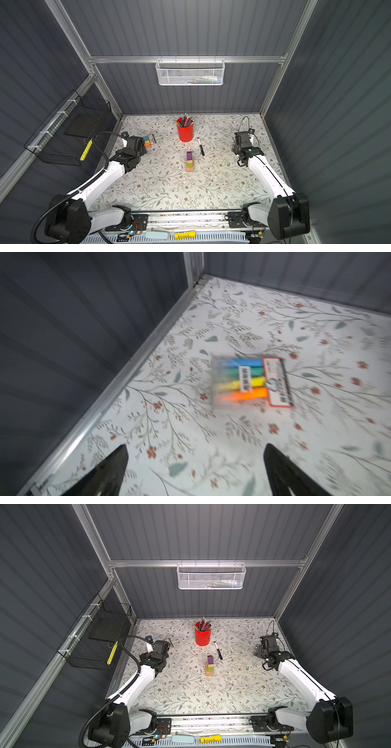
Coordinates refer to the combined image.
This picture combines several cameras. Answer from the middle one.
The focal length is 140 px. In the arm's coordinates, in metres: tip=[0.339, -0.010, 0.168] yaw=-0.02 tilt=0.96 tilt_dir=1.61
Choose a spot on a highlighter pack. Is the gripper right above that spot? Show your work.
Highlighter pack: pixel (251, 381)
Spot straight below the gripper: (202, 453)
Offset right in the image ≈ 0.095 m
Offset up in the image ≈ 0.108 m
Image right, in the arm's axes = (cos(yaw), sin(yaw)) = (cos(-0.02), sin(-0.02)) = (1.000, -0.020)
Image up, in the arm's axes = (-sin(yaw), cos(yaw)) = (0.020, 1.000)
Move = offset right × image right + offset up × image up = 0.095 × (1.000, -0.020) + 0.108 × (0.020, 1.000) = (0.097, 0.106) m
New position = tip + move = (0.339, -0.010) + (0.097, 0.106) = (0.436, 0.096) m
Distance to move = √(0.097² + 0.106²) = 0.144 m
Lined up (within 0.02 m)? 0.144 ≥ 0.02, so no
